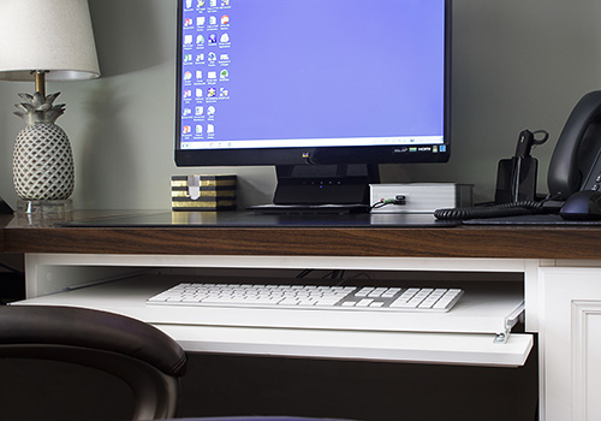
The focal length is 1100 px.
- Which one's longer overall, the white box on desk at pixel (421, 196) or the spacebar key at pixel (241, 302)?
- the white box on desk
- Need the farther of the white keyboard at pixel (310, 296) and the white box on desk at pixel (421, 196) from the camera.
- the white box on desk
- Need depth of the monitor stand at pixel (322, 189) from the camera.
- 192 centimeters
